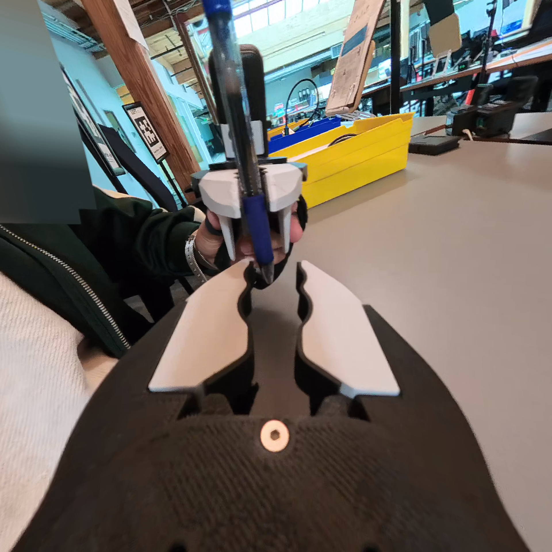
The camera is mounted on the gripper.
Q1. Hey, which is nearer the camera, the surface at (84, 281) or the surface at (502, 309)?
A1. The surface at (502, 309), I think.

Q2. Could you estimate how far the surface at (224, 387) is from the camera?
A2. I'd say 69 millimetres.

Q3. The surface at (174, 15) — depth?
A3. Looks like 4261 millimetres.

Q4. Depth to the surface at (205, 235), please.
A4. About 228 millimetres from the camera.

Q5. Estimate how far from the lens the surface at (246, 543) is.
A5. Roughly 37 millimetres.

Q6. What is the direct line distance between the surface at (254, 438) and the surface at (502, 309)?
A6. That's roughly 235 millimetres.

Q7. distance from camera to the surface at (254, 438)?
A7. Approximately 50 millimetres.

